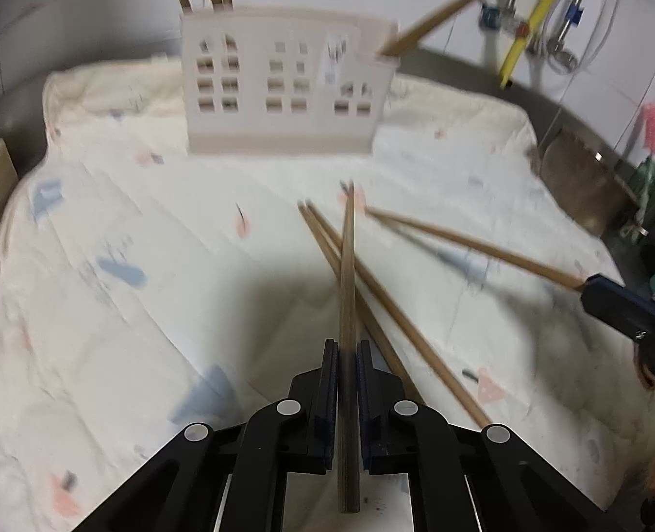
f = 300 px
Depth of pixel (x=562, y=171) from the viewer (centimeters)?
30.4cm
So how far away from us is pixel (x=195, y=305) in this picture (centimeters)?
16.7cm
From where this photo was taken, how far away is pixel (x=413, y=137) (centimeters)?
34.7cm
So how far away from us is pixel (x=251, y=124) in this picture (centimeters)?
24.5cm
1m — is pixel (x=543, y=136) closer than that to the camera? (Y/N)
Y
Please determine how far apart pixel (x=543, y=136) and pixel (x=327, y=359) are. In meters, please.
0.646m
